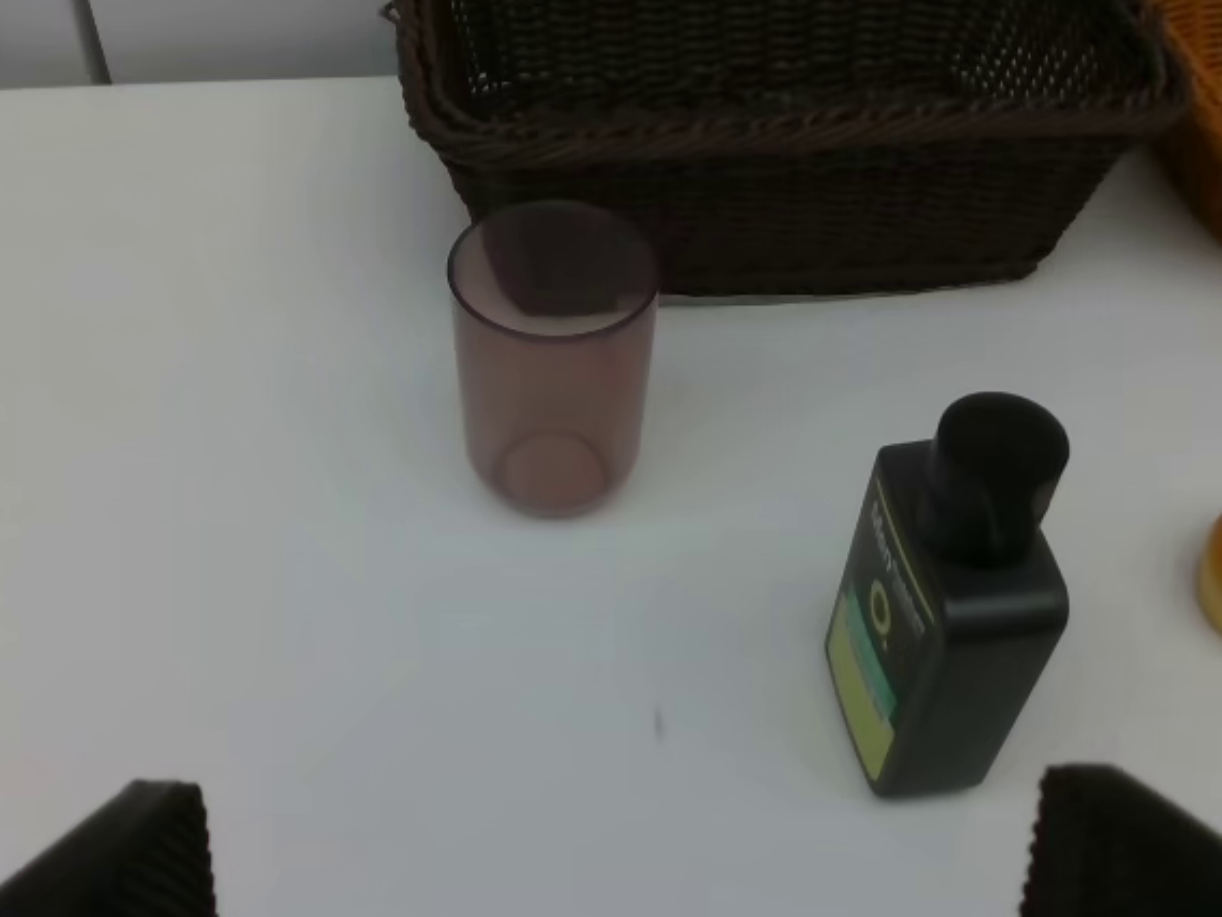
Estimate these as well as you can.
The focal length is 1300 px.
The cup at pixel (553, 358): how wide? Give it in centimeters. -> 6 centimeters
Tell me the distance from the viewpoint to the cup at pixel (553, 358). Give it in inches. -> 16 inches
